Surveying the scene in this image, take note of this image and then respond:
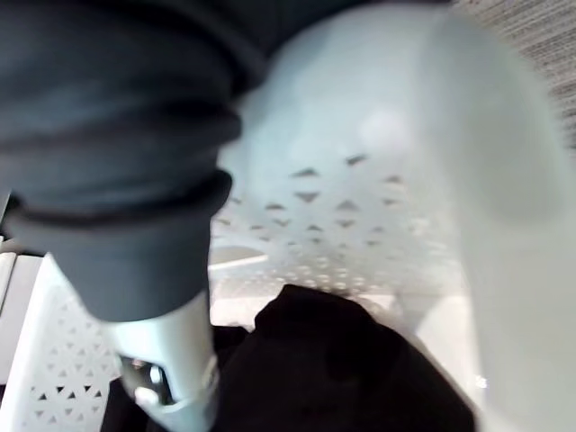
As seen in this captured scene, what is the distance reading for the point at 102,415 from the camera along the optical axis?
0.650 feet

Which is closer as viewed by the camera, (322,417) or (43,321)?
(322,417)

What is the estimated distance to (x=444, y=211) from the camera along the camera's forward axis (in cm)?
9.6

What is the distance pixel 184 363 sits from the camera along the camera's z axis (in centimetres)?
7.9

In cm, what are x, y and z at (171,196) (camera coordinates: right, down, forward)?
(-2.3, -0.6, 5.7)

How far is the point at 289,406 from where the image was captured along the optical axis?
123 mm

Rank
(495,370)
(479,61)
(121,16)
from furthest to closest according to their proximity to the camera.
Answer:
1. (495,370)
2. (479,61)
3. (121,16)

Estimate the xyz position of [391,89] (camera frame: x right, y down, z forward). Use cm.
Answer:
(2.2, -2.7, 5.4)

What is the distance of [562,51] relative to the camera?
1.503 ft

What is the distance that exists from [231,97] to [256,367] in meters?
0.13

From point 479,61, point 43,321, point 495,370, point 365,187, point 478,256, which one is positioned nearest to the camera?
point 479,61

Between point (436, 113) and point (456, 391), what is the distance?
13.6 centimetres

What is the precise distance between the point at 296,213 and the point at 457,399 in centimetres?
12.1

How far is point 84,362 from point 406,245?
23.6 cm

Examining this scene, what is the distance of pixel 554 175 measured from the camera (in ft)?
0.25

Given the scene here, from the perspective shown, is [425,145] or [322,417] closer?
[425,145]

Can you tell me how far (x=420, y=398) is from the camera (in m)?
0.12

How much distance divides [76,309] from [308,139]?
21.9cm

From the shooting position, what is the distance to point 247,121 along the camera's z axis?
6.4 centimetres

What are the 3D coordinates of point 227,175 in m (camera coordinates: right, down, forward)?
(-0.014, -0.013, 0.068)

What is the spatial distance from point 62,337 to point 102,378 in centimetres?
4.3

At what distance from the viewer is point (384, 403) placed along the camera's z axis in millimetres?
115

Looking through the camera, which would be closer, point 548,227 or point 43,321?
point 548,227
